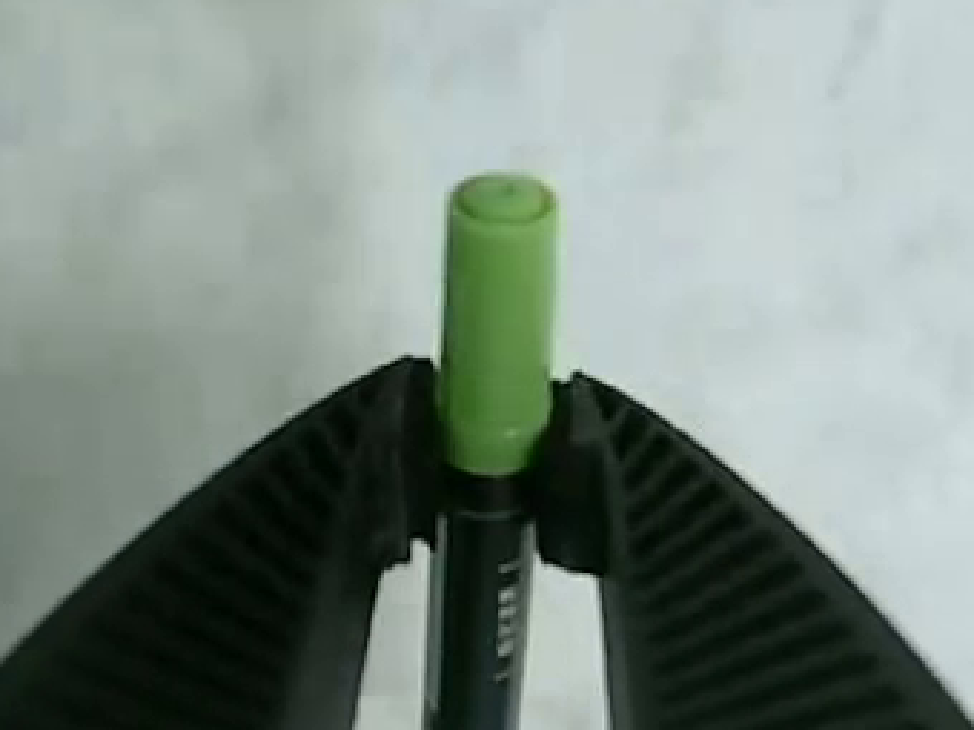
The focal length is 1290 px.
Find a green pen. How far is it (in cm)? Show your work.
Pixel: (494, 284)
Opposite edges: (437, 547), (532, 552)
Apparent size = √((532 - 437)² + (552 - 547)²) = 95 px
Actual size ≈ 1.0 cm
Distance from the camera = focal length · actual size / apparent size = 1290 · 1.0 / 95 = 13.6 cm
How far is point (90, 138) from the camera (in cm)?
21.2
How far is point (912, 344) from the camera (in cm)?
21.5
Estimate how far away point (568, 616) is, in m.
0.233
